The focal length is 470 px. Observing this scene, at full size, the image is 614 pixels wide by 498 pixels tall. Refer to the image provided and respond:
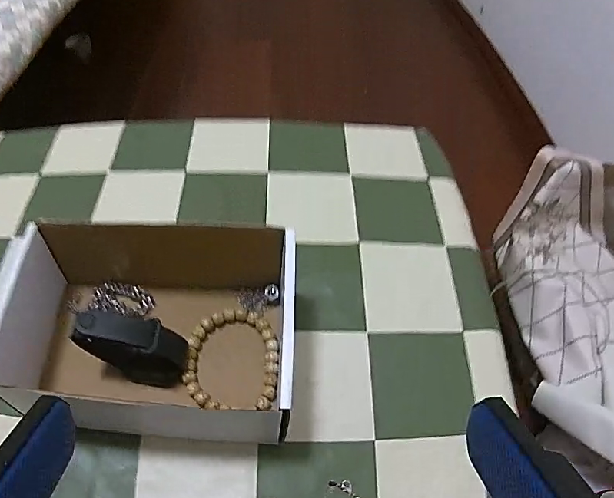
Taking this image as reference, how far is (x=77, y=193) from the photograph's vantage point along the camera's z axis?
0.400 metres

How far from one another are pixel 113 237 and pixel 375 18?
1624 mm

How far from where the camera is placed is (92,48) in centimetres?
138.9

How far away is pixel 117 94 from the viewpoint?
122.3 cm

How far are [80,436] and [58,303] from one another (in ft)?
0.350

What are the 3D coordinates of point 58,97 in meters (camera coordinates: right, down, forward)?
(-0.723, -0.457, 1.207)

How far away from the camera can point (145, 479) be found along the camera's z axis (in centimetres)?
26.0

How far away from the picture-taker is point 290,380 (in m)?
0.238

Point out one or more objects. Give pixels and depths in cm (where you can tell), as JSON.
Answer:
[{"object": "black band", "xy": [131, 347]}, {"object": "cardboard box", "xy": [151, 420], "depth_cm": 24.5}, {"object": "metal chain", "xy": [120, 298]}, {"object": "wooden bead bracelet", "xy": [231, 358]}, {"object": "checkered worktop", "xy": [335, 335], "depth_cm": 33.6}]

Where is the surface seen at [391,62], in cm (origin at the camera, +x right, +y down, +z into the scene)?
(27.7, -59.6, 142.1)

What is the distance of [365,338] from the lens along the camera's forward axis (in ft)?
1.101

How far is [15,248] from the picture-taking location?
359mm

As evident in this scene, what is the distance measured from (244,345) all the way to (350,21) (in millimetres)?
1565

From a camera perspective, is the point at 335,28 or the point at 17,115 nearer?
the point at 17,115

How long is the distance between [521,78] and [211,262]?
4.254 feet

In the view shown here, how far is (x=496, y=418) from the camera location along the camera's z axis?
0.095 m

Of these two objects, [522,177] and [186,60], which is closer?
[522,177]

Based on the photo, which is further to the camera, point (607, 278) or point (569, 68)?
point (569, 68)
